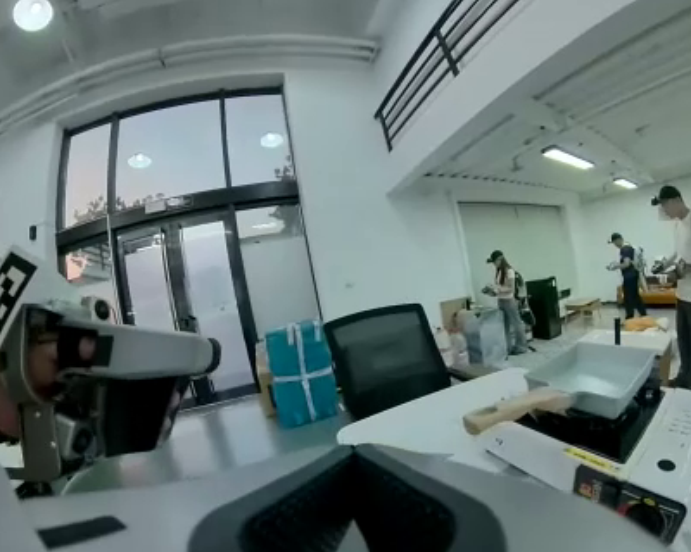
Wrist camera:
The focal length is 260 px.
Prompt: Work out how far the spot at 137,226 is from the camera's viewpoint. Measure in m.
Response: Maybe 3.02m.

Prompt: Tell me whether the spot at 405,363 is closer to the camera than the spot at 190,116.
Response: yes

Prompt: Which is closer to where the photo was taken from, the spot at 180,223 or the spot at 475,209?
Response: The nearer one is the spot at 180,223.

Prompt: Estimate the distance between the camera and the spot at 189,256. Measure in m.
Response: Looks like 3.17m.

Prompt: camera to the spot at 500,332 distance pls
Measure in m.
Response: The spot at 500,332 sits about 3.25m away.

